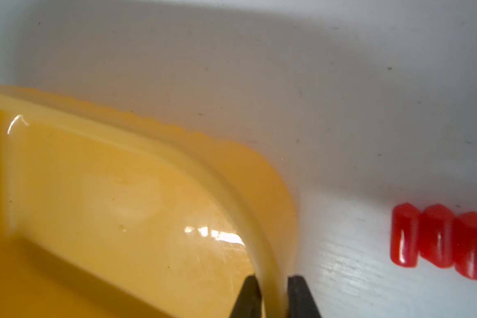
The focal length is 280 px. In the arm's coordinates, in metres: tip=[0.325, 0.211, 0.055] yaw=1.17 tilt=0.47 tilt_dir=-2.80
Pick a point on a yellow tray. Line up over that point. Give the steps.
Yellow tray: at (75, 228)
Where the gripper would land: (299, 229)
Offset right in the picture ≈ -0.152 m
Offset up in the picture ≈ -0.022 m
Picture right, in the arm's axes = (cos(yaw), sin(yaw)) = (cos(1.17), sin(1.17)) = (0.390, 0.921)
Picture up, in the arm's axes = (-sin(yaw), cos(yaw)) = (-0.921, 0.390)
Move = offset right · picture right + offset up · picture up = -0.152 · (0.390, 0.921) + (-0.022) · (-0.921, 0.390) = (-0.039, -0.149) m
Target = tip + move = (0.325, 0.211) + (-0.039, -0.149) = (0.286, 0.062) m
Distance to move = √((-0.039)² + (-0.149)²) = 0.154 m
Lined up before moving (within 0.02 m)? 0.154 ≥ 0.02, so no
